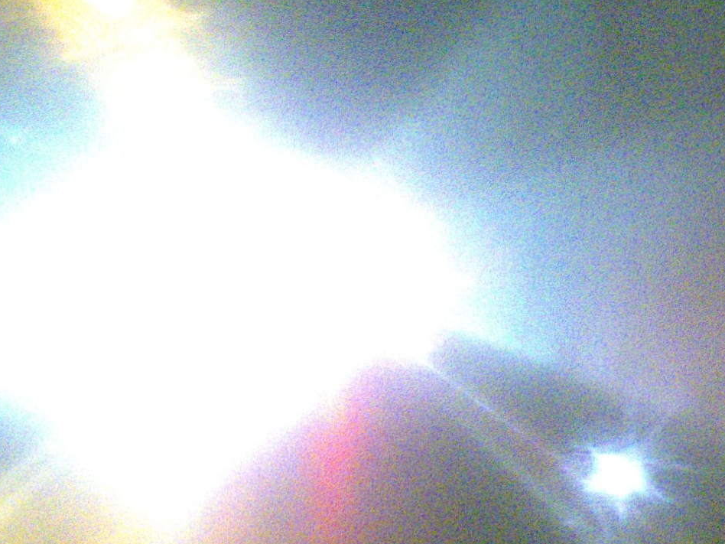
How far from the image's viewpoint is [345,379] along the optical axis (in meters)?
33.4

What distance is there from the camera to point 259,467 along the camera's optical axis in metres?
33.3

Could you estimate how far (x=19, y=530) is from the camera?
49.7ft

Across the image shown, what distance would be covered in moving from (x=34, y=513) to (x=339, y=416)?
17117 millimetres

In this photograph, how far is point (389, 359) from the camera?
33.5 m

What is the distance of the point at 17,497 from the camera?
58.6 ft

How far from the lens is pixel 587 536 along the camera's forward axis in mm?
15209

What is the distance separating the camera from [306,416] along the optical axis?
1315 inches

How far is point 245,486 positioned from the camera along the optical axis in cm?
3333

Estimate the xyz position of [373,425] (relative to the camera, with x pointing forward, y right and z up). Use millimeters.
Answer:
(33379, 141, -1941)

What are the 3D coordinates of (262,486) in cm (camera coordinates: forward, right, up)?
(3339, -127, -272)

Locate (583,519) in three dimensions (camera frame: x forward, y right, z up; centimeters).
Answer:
(1629, 137, -153)

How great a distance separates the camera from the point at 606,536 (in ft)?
49.0
